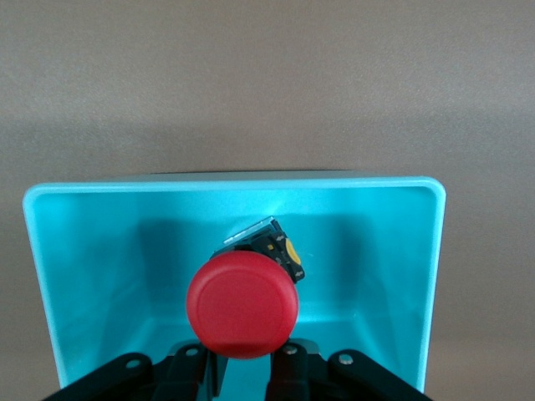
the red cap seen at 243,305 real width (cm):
4
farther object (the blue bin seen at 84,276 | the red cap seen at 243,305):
blue bin
